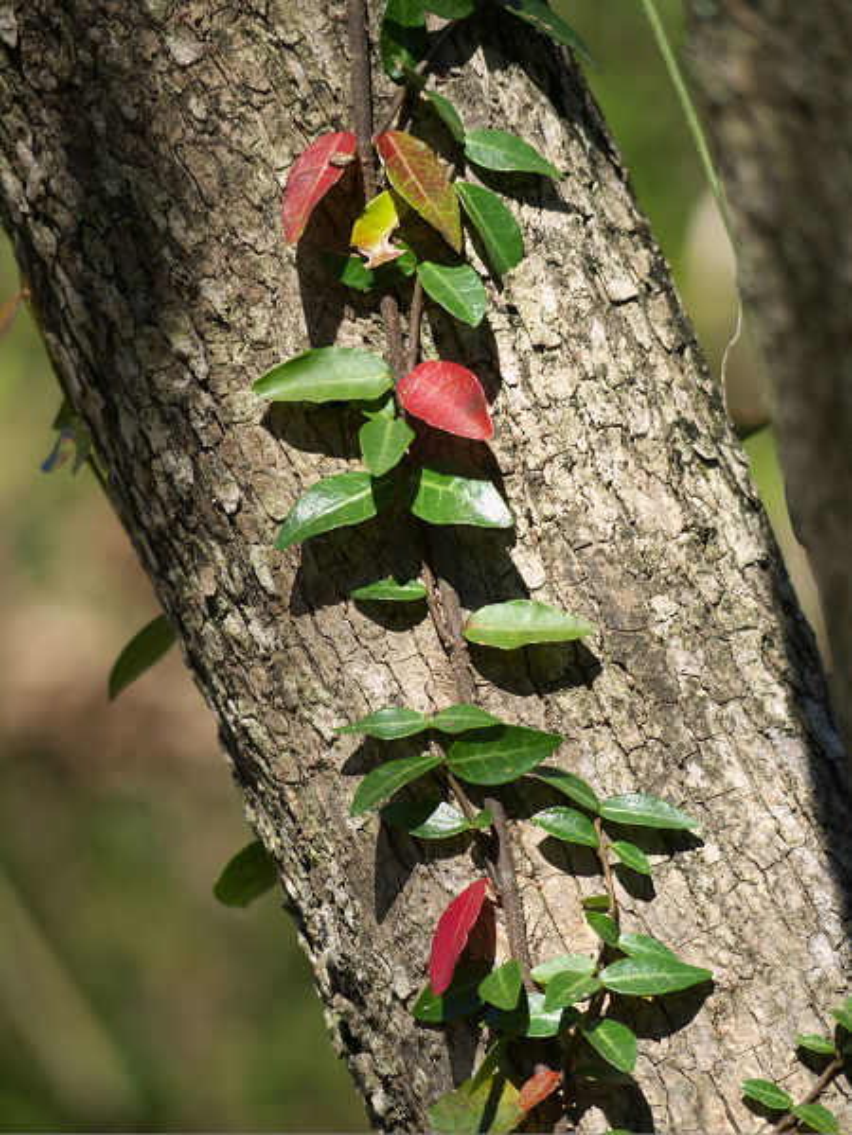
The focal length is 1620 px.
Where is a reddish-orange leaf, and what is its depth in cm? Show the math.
Location: (423, 182)
Endpoints: (387, 131), (461, 250)
Size in the image = √((461 − 387)² + (250 − 131)²) = 140 px
True size ≈ 3.9 cm
Distance = focal length × true size ÷ size in the image = 1620 × 3.9 ÷ 140 = 45.1 cm
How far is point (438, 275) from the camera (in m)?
0.455
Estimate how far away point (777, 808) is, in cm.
46.8
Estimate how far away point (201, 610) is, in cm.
48.2
